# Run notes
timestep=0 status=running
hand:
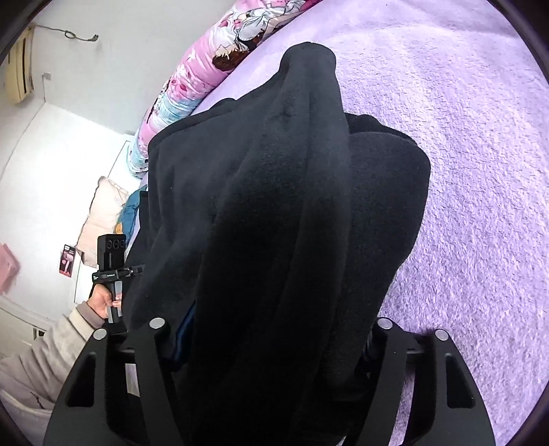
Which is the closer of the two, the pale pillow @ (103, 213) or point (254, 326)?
Point (254, 326).
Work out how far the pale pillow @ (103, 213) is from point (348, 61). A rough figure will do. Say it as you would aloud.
Sixty-three inches.
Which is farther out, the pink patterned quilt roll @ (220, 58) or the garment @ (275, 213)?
The pink patterned quilt roll.
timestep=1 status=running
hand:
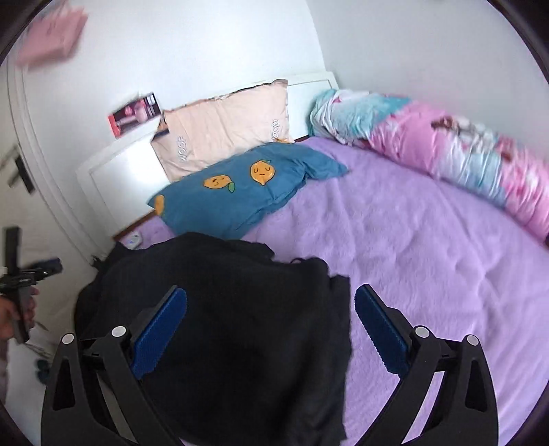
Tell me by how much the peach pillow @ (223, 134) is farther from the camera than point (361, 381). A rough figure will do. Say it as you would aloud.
Twenty-one inches.
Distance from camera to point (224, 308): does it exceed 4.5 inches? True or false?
True.
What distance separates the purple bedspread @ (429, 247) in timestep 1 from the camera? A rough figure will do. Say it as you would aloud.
Fifteen inches.
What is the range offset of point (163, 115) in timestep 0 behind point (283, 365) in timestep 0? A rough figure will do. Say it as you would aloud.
Twenty-eight inches.
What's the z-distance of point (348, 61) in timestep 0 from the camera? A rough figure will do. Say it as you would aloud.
Six inches.
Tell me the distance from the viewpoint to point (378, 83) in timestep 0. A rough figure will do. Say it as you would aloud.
Five inches.
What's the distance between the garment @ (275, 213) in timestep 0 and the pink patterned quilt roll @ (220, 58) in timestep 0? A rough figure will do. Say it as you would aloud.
Twenty-nine inches.
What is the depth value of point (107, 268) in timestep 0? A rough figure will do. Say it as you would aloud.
Fifteen inches.
